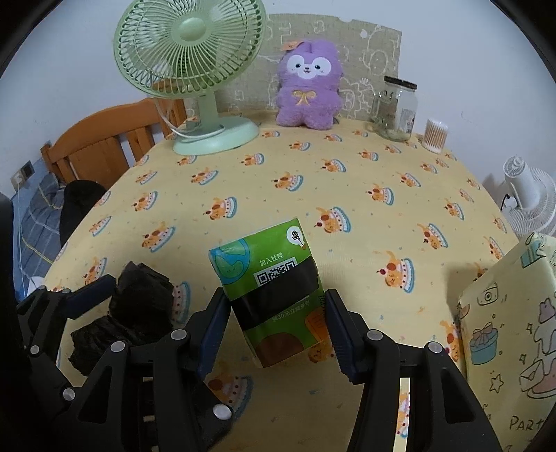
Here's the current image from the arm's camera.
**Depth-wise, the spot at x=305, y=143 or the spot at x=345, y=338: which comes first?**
the spot at x=345, y=338

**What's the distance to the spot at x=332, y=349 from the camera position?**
13 cm

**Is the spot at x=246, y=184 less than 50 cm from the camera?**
yes

